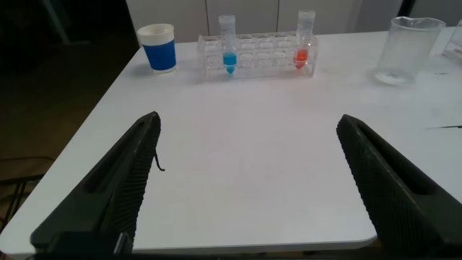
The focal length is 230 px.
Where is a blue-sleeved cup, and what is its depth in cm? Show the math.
Location: (154, 33)
Edge pixels: (155, 24), (158, 72)
Apparent span = sqrt((158 - 155)^2 + (72 - 24)^2) = 48 px
Real span: about 10.7 cm
Depth = focal length * real span / apparent span = 230 * 10.7 / 48 = 51.3 cm
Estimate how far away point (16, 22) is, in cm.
249.7
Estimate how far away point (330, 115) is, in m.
0.389
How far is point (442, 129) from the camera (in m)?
0.350
